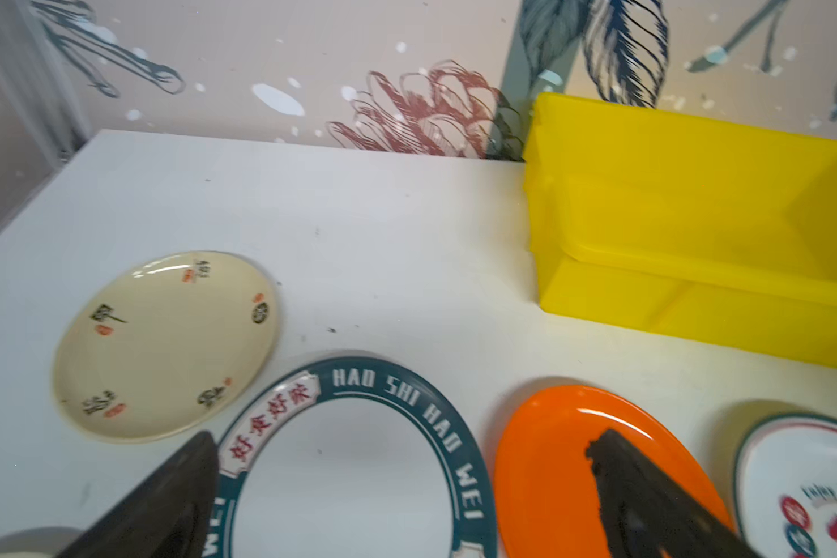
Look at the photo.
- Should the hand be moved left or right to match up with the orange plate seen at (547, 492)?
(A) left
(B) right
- B
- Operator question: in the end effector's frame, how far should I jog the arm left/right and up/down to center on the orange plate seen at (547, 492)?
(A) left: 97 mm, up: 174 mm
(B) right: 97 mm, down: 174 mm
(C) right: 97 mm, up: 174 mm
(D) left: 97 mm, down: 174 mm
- B
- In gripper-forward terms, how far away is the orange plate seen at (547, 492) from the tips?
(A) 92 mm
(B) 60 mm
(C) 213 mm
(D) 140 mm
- A
